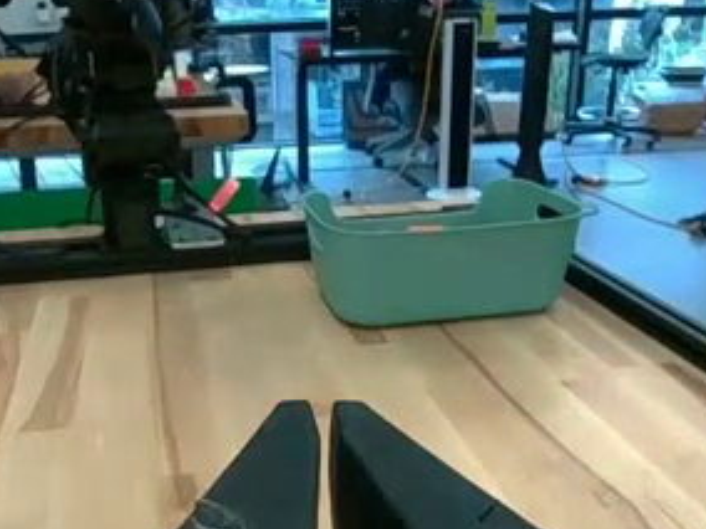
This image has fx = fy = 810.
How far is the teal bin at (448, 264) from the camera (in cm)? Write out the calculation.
Real size ≈ 19.5 cm
Edges: (313, 263), (576, 243)
Size in the image = √((576 - 313)² + (263 - 243)²) = 264 px
Depth = focal length × real size / size in the image = 810 × 19.5 / 264 = 59.8 cm
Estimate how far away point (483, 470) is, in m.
0.43
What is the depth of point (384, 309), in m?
0.60
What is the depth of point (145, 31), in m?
0.62
